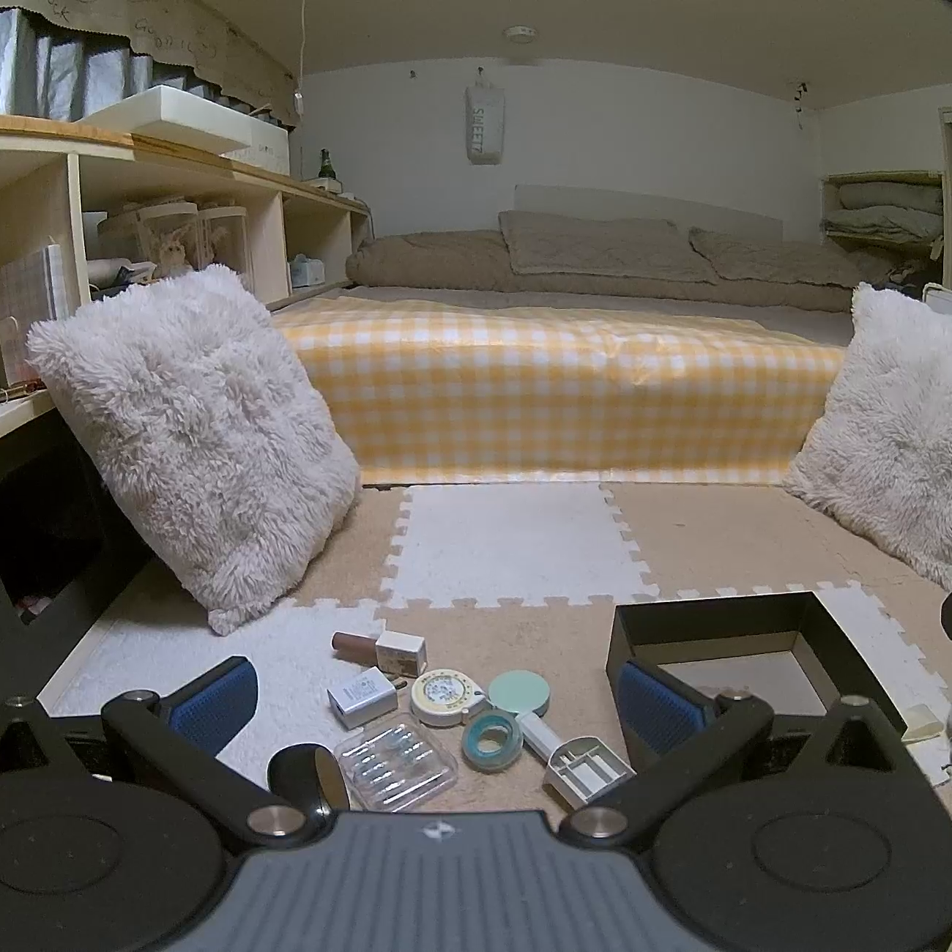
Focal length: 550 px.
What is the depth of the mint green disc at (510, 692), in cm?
44.2
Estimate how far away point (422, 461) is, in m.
0.803
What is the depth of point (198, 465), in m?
0.479
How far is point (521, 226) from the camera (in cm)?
170.8
